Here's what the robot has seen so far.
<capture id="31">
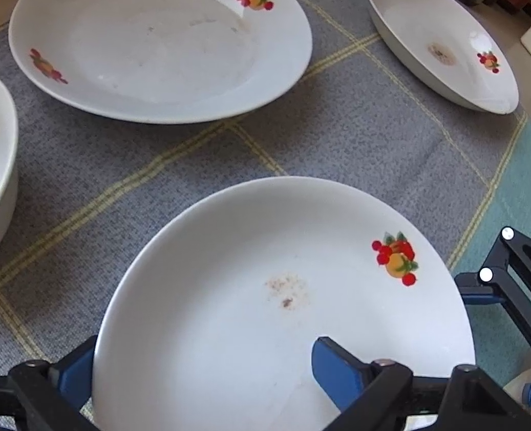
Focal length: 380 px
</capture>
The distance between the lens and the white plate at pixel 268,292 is 15.5 centimetres.
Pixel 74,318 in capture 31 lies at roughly 14.2 centimetres from the camera.
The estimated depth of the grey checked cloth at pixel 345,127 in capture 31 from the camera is 23.1 centimetres.
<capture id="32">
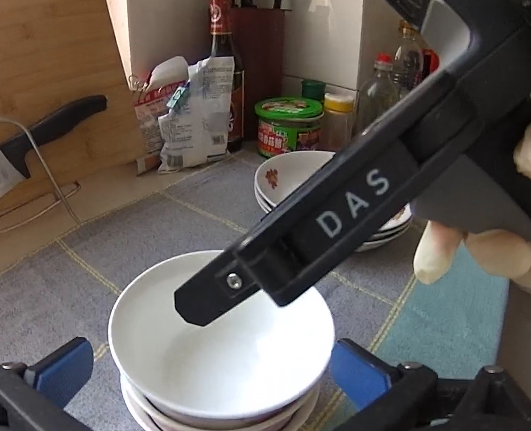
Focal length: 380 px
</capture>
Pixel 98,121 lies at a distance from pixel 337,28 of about 40.8 centimetres.
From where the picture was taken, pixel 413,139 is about 9.1 centimetres away.
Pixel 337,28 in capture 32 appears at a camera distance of 56.9 centimetres.
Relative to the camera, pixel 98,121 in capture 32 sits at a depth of 39.6 centimetres.
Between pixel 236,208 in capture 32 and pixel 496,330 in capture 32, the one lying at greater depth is pixel 236,208 in capture 32.
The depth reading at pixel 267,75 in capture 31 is 20.4 centimetres.
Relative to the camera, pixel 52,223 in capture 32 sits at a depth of 39.2 centimetres.
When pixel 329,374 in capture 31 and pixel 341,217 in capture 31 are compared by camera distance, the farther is pixel 341,217 in capture 31.
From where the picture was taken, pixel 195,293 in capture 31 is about 14.2 centimetres away.
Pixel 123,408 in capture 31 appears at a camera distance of 11.0 centimetres.
